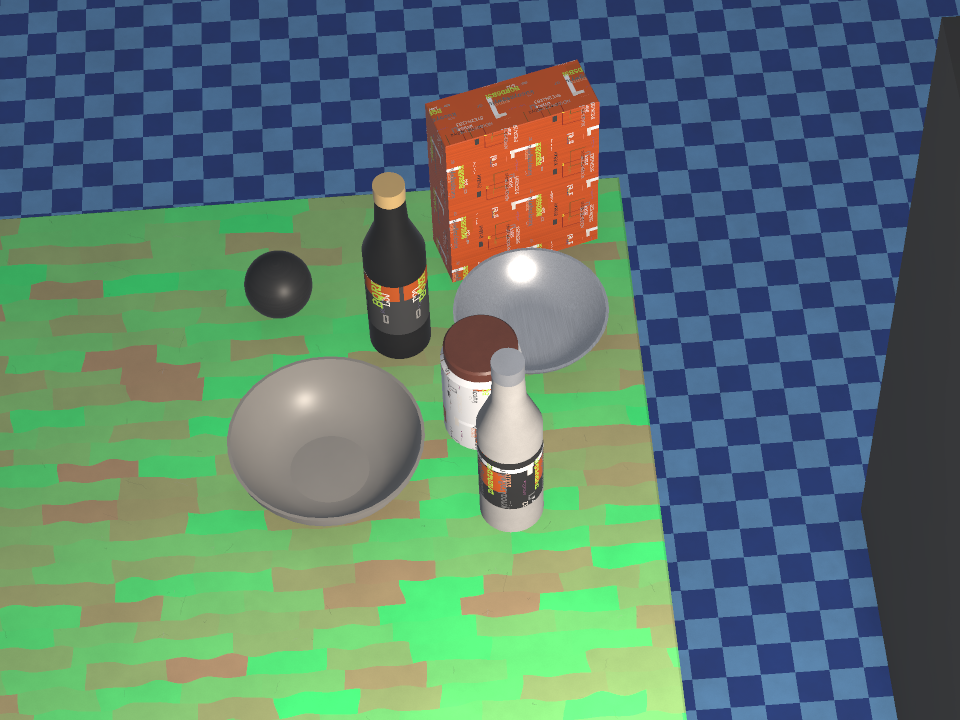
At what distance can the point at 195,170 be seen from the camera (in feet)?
12.203

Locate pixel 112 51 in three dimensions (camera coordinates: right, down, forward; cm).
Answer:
(-51.2, -43.0, 384.8)

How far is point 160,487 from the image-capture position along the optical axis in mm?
2603

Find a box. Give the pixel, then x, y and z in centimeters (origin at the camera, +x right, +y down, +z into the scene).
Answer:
(514, 166), at (3.3, -18.4, 262.3)

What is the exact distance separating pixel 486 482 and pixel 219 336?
0.350 m

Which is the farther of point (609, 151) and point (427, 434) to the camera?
point (609, 151)

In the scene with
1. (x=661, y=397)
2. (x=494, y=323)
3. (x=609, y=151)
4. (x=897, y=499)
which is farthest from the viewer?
(x=609, y=151)

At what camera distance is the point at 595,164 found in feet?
8.743

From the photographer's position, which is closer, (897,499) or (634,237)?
(897,499)

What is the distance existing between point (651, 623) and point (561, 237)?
43.6cm

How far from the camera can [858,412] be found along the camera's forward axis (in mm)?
3465

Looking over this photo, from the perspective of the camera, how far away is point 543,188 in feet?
8.746

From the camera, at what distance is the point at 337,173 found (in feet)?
12.173

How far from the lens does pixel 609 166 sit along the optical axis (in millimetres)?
3706

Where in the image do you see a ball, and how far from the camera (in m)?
(278, 284), 2.664 m

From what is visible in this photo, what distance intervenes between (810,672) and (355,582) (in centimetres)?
89.0

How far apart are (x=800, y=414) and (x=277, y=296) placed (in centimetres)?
100.7

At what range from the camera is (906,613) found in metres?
3.099

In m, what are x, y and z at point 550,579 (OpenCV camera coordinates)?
(0.065, 0.201, 2.534)
